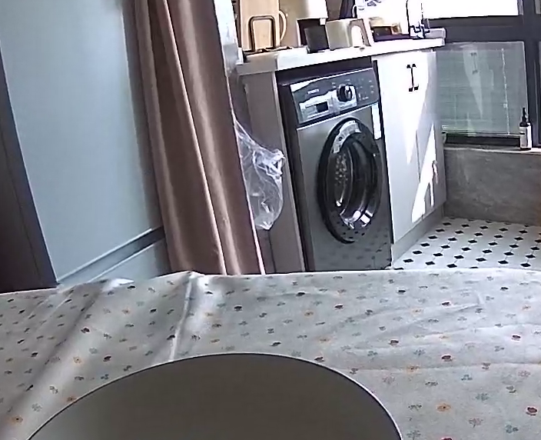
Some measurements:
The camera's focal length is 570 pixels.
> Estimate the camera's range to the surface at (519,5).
242 cm
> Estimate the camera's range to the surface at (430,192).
266 cm
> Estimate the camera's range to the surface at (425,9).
274 cm
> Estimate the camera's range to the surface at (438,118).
273 cm
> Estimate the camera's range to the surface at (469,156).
272 cm
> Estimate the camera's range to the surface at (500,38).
255 cm
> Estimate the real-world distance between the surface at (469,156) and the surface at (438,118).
24 cm
